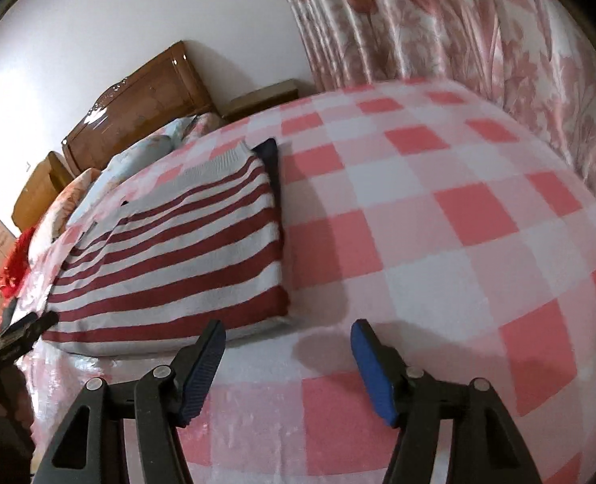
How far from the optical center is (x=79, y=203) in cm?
99.5

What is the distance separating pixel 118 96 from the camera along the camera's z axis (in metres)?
1.23

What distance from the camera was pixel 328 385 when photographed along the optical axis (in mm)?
110

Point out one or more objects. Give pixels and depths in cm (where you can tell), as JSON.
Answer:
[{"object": "striped sweater", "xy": [172, 253], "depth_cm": 18.8}, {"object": "checked bedspread", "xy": [433, 225], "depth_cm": 15.1}, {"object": "floral curtain", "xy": [473, 37]}, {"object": "headboard", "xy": [132, 113], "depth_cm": 133.8}]

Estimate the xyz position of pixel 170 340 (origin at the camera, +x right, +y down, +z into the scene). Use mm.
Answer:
(-87, 66, 143)

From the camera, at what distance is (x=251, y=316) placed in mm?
141

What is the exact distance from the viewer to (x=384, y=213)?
17.1 cm

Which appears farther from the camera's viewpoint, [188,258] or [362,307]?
[188,258]

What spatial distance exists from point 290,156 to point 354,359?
0.21 m

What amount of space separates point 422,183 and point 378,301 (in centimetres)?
10.9

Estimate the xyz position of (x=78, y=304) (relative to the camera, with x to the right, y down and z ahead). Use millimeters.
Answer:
(-258, 69, 198)

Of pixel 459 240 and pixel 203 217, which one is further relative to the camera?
pixel 203 217

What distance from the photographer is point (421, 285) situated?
12.9 cm

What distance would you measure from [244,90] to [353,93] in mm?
1463

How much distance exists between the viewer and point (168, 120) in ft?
4.69

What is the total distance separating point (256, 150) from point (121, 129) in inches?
73.98

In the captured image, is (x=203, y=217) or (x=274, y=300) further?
(x=203, y=217)

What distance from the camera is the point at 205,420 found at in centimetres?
11.1
